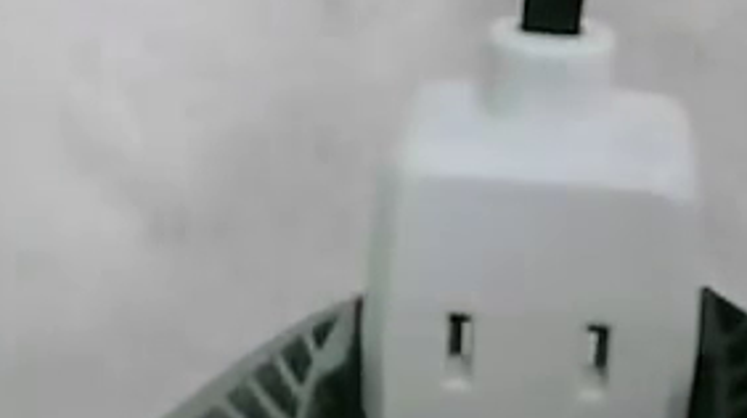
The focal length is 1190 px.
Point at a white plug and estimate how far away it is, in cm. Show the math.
Pixel: (531, 305)
Opposite edges: (366, 301), (694, 324)
Apparent size = √((694 − 366)² + (324 − 301)²) = 329 px
Actual size ≈ 2.9 cm
Depth = focal length × actual size ÷ apparent size = 1190 × 2.9 ÷ 329 = 10.5 cm
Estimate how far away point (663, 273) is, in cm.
10.5
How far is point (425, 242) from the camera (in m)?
0.105
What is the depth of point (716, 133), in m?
0.167
